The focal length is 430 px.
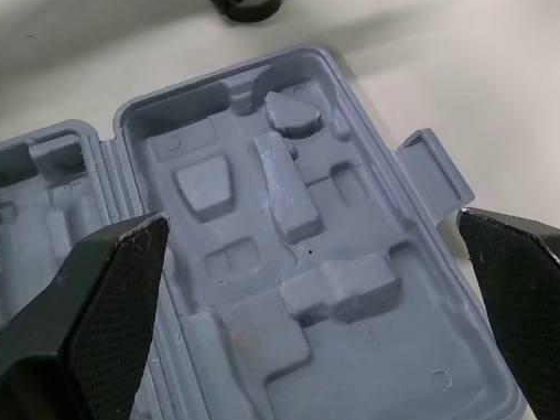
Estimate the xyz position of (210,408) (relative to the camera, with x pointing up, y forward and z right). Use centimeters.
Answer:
(-7.5, 16.6, -2.7)

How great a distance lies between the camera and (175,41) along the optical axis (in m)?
0.257

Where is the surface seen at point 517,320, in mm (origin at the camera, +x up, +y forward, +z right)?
(-20, 80, 44)

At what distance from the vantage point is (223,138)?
0.735ft

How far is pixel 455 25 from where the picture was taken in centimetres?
25.9

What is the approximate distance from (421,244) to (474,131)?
76 millimetres

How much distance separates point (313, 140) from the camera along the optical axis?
8.67 inches

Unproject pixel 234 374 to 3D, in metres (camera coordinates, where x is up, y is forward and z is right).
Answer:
(-0.065, 0.173, -0.018)

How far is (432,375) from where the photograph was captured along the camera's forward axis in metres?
0.179

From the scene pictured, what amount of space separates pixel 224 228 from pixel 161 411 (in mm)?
80

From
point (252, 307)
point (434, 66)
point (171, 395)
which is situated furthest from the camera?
point (434, 66)

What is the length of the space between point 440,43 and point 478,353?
17.5cm

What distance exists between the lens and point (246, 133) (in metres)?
0.224

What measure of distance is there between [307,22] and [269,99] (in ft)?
0.228

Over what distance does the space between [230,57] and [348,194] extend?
0.111 m

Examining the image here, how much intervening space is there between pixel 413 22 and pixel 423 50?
0.023 metres

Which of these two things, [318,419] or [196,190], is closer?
[318,419]

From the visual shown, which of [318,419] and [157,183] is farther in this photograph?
[157,183]

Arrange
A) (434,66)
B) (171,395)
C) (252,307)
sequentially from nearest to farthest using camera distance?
(171,395) < (252,307) < (434,66)

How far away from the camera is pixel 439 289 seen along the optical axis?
0.190m

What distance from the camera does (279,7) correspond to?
10.41 inches

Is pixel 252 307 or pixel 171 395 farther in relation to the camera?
pixel 252 307

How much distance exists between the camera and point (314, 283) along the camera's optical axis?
19.0cm
